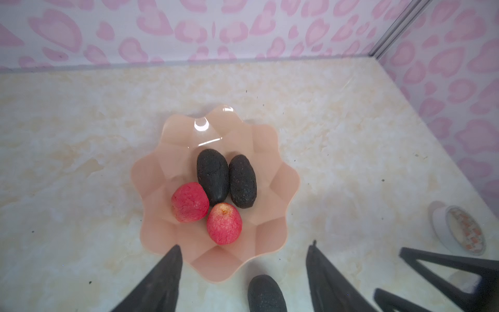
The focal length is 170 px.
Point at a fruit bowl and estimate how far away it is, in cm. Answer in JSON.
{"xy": [189, 129], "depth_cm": 31.0}
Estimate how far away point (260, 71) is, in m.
0.47
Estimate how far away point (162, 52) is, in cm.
43.1
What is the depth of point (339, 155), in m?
0.41
